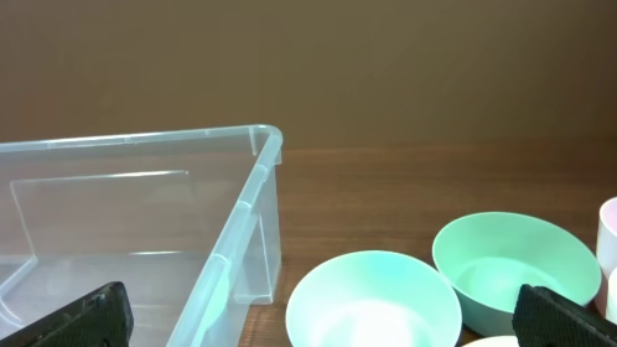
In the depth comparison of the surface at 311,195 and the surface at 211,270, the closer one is the surface at 211,270.
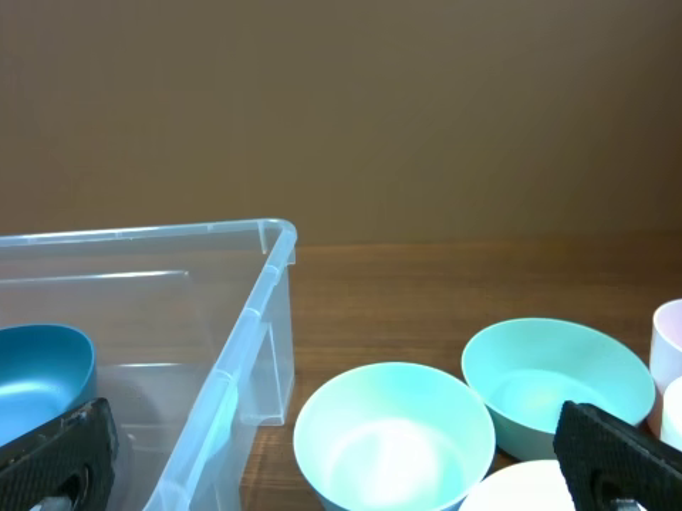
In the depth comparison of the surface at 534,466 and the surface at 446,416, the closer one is the surface at 534,466.
